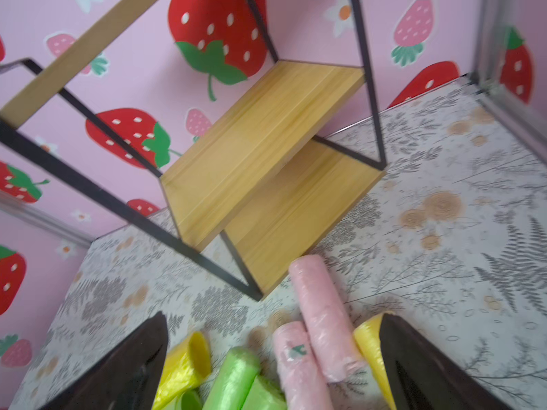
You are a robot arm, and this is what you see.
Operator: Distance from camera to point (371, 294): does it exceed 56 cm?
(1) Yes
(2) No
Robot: (2)
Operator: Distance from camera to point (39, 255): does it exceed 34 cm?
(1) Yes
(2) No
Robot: (1)
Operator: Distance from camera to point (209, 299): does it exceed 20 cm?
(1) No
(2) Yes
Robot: (2)
